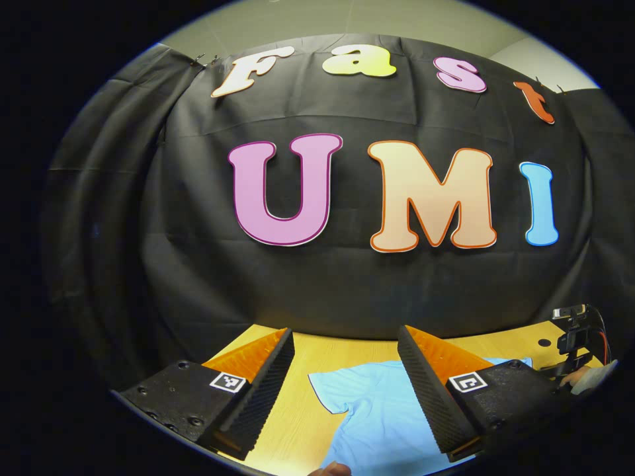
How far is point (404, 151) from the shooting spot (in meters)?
0.43

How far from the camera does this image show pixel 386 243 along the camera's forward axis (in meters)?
0.46

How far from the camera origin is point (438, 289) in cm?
44.7

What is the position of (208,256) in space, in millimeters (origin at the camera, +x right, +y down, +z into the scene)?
(-344, 64, 596)

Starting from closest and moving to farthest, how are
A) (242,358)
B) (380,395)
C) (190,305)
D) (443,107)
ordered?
(242,358) < (380,395) < (443,107) < (190,305)

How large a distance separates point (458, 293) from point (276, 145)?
2.127 ft

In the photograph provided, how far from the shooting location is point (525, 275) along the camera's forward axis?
0.37 meters

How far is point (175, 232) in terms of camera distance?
597 mm

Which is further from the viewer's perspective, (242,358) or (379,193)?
(379,193)

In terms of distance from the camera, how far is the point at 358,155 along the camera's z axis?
1.517ft

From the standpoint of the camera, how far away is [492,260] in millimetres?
396

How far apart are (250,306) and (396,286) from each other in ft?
1.43

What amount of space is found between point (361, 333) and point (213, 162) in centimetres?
72.1

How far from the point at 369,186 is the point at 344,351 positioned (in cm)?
48.2

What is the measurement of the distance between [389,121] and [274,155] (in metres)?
0.32

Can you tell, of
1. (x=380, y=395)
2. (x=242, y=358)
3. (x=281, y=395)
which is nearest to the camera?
(x=242, y=358)

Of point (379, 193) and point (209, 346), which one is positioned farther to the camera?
point (209, 346)

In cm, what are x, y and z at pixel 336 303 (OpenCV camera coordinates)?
(4.5, 19.4, 52.4)

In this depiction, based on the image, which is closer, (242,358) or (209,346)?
(242,358)

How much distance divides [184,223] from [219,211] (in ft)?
0.52

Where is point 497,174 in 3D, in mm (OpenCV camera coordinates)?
(455, -193, 374)

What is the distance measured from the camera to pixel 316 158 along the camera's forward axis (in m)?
0.47

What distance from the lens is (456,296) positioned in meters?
0.44
